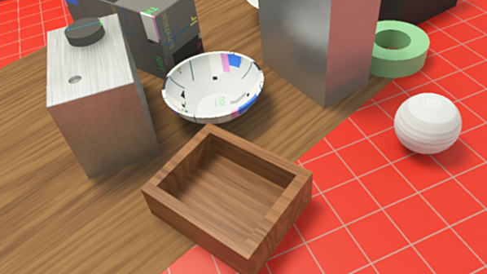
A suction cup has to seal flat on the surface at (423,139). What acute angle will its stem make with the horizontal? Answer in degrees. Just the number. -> 13
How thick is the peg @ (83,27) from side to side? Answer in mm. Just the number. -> 29
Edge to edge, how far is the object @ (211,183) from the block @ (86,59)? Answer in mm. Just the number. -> 32
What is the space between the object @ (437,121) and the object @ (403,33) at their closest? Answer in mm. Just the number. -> 56
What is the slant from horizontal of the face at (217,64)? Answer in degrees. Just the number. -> 58
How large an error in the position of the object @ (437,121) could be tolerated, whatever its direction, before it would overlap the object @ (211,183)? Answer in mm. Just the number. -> 74
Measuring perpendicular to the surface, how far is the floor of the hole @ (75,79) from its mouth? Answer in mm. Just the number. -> 3
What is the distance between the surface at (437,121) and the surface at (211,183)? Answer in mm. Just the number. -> 158
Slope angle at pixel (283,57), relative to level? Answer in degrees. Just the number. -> 90
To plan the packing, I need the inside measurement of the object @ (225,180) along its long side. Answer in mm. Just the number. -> 72
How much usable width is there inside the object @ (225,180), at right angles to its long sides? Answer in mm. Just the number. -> 56
